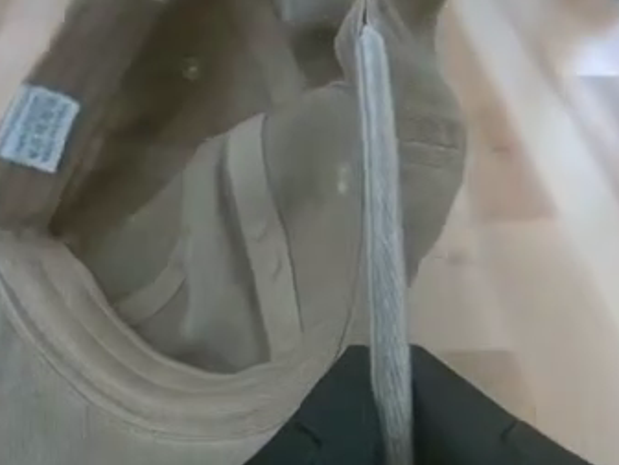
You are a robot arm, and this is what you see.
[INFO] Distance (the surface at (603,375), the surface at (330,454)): 18.7 cm
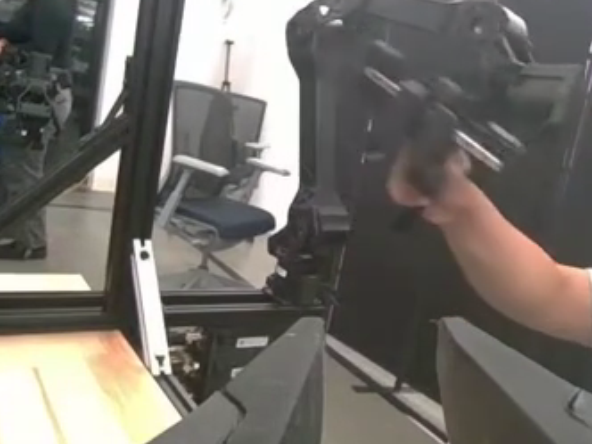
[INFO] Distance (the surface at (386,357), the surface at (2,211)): 216.3 cm
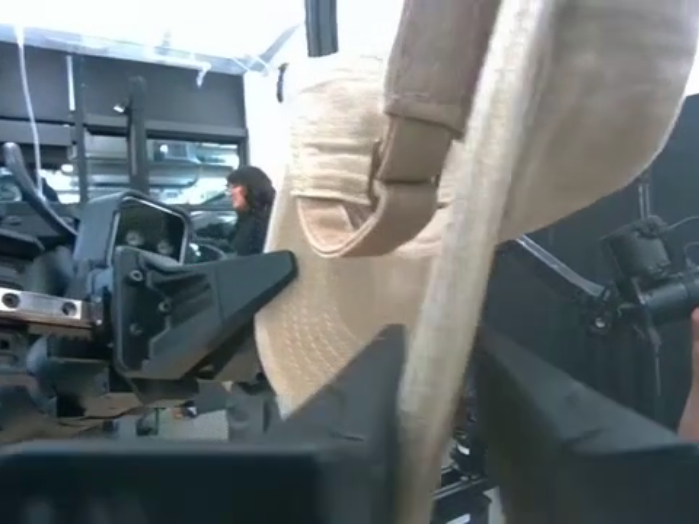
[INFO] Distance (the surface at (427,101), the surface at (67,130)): 440.6 cm
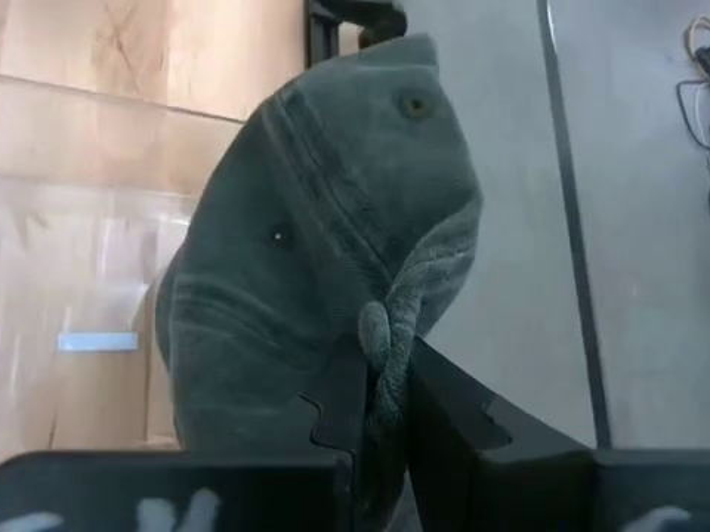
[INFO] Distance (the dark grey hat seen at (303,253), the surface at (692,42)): 309.4 cm
